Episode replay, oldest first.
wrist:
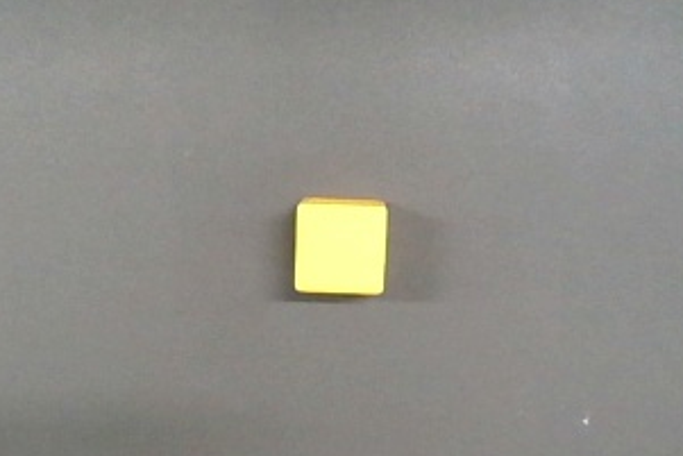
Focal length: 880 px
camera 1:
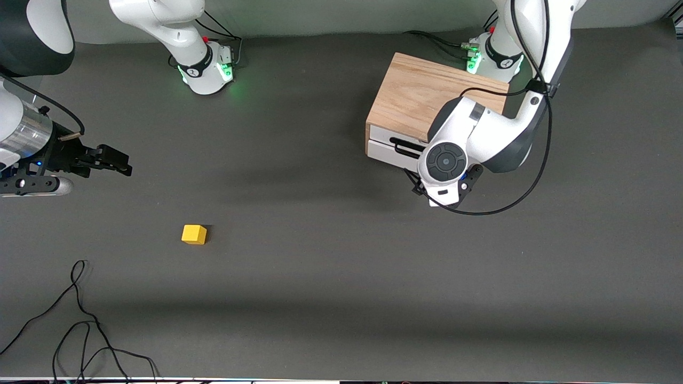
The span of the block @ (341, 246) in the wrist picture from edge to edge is 0.056 m.
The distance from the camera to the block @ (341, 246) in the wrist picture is 0.496 m.
